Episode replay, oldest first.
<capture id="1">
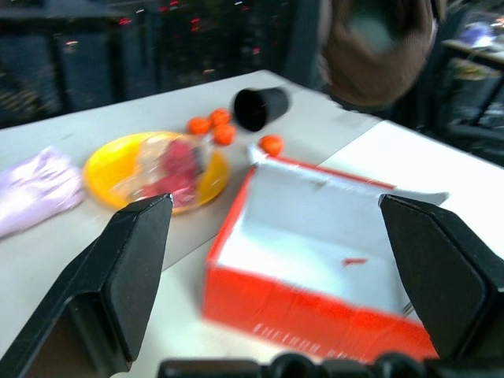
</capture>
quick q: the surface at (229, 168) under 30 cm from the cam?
no
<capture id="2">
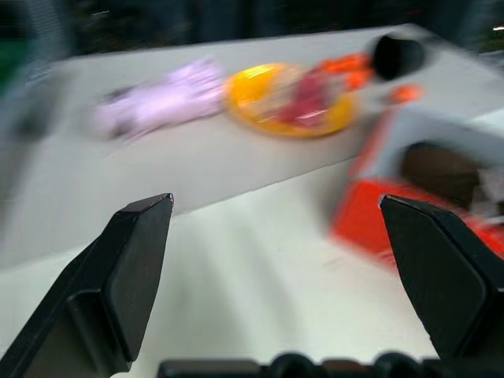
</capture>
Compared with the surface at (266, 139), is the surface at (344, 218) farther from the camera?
no
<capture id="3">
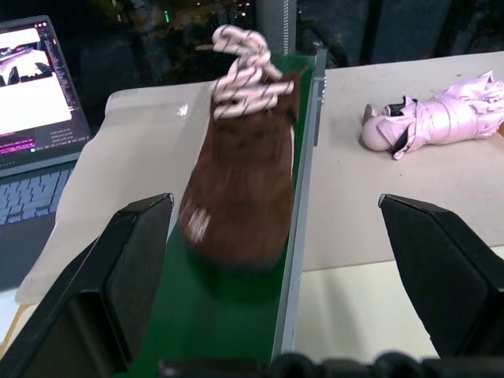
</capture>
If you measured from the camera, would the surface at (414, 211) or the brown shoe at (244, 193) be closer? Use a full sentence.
Of the surface at (414, 211) and the brown shoe at (244, 193), the lower depth value goes to the surface at (414, 211).
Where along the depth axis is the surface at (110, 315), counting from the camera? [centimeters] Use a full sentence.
The estimated depth of the surface at (110, 315) from the camera is 6.1 cm.
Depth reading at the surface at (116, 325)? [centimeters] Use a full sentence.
The z-distance from the camera to the surface at (116, 325) is 6.3 cm.
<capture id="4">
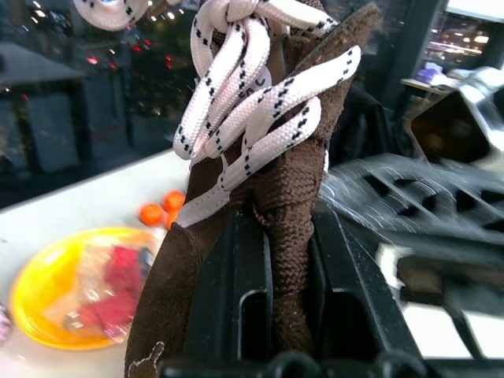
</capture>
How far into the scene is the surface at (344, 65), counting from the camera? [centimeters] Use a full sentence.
Along the camera's viewing axis, the surface at (344, 65) is 7.2 cm out.
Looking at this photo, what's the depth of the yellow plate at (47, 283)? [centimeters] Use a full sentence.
In camera coordinates, the yellow plate at (47, 283) has a depth of 38.4 cm.
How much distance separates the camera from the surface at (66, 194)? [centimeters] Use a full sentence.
Judging by eye, the surface at (66, 194) is 57.3 cm from the camera.
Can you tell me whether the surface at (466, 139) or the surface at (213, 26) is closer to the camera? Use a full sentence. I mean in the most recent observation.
Between the surface at (466, 139) and the surface at (213, 26), the one more in the foreground is the surface at (213, 26).
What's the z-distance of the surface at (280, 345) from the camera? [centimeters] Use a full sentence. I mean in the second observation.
The z-distance from the camera to the surface at (280, 345) is 22.0 cm.
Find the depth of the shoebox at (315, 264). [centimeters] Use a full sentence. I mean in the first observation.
The range from the camera to the shoebox at (315, 264) is 34.5 cm.
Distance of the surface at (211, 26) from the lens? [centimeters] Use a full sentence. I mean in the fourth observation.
Judging by eye, the surface at (211, 26) is 8.4 cm from the camera.
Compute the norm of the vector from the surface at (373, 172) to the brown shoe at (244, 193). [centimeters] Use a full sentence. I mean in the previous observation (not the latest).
The straight-line distance between the surface at (373, 172) and the brown shoe at (244, 193) is 21.9 cm.
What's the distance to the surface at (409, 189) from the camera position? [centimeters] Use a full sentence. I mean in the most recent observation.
The surface at (409, 189) has a depth from the camera of 11.9 cm.
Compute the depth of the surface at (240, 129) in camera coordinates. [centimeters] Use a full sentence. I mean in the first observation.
In camera coordinates, the surface at (240, 129) has a depth of 60.5 cm.
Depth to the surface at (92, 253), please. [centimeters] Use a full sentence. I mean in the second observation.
The estimated depth of the surface at (92, 253) from the camera is 6.7 cm.
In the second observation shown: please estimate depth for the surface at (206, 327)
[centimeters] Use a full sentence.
The surface at (206, 327) lies at roughly 22.4 cm from the camera.
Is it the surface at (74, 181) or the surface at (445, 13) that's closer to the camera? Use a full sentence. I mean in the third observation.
Between the surface at (74, 181) and the surface at (445, 13), the lens is nearest to the surface at (74, 181).
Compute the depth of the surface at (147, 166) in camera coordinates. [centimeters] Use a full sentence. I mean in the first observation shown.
Along the camera's viewing axis, the surface at (147, 166) is 42.6 cm out.
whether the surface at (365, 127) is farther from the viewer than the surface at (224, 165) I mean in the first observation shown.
yes
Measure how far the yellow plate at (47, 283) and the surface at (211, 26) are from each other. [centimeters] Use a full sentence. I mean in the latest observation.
Measured point to point, the yellow plate at (47, 283) and the surface at (211, 26) are 41.9 cm apart.
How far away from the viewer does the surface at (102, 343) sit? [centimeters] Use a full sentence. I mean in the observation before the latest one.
Along the camera's viewing axis, the surface at (102, 343) is 6.4 cm out.
